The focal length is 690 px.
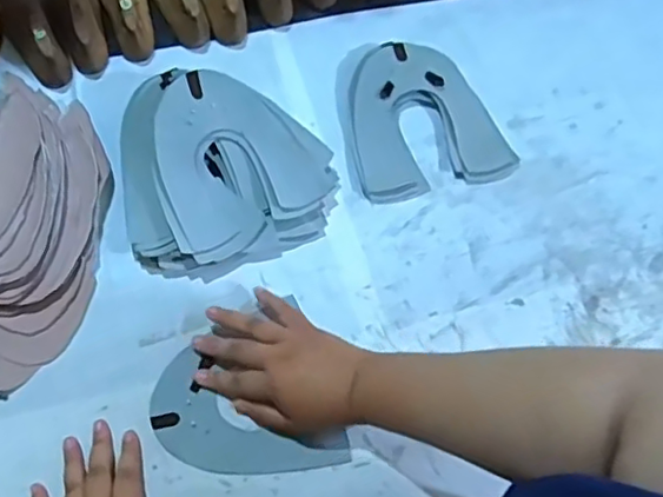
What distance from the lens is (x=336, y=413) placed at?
0.587 meters

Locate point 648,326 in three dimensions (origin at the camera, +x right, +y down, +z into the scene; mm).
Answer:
(299, 75, 737)

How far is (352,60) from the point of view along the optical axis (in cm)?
77.7

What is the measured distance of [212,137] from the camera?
0.675 m

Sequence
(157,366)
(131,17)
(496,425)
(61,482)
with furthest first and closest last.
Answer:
(131,17) > (157,366) > (61,482) > (496,425)

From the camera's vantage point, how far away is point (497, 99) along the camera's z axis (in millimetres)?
796

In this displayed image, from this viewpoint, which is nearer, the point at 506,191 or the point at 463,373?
the point at 463,373

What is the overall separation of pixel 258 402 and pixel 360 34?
0.428 m

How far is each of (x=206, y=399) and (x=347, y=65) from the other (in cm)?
39.3

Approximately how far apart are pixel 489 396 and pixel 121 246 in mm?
365

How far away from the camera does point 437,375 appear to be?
0.522 meters

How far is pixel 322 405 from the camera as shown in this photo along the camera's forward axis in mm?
588

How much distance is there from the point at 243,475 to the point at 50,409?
183 mm

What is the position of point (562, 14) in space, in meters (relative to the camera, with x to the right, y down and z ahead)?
(0.258, -0.269, 0.856)

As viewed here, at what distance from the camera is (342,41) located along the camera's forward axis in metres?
0.790

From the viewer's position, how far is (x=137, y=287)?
651mm

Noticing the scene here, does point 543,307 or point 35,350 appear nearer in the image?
point 35,350

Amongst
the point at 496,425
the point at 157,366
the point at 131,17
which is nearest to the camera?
the point at 496,425

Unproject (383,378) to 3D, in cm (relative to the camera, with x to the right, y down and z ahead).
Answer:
(3.8, 10.3, 56.6)

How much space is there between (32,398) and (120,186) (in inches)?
8.66

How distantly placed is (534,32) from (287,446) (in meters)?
0.535

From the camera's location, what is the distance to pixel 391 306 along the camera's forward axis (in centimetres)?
69.1
